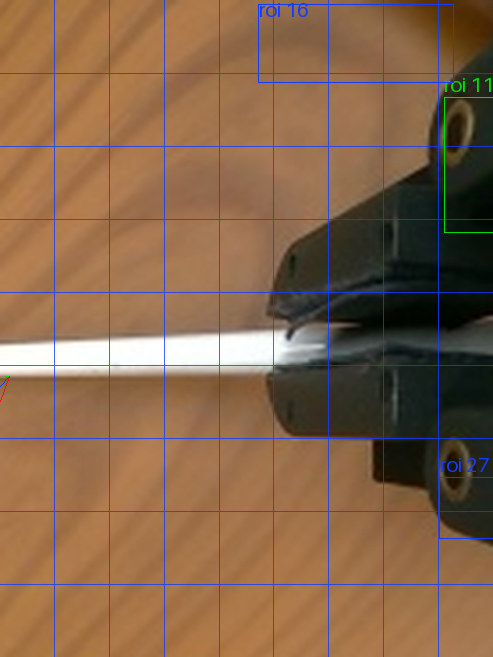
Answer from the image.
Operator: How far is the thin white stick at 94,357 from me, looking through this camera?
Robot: 14.2 centimeters
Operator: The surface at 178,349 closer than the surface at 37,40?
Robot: yes
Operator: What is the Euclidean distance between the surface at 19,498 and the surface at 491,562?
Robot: 8.7 centimeters
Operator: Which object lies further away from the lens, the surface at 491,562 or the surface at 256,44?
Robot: the surface at 256,44
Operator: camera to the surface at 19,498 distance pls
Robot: 14.6 centimeters
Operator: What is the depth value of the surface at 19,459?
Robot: 14.7 centimeters
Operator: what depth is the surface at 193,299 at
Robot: 13.9 centimeters
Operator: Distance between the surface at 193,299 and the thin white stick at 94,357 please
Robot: 2.1 centimeters
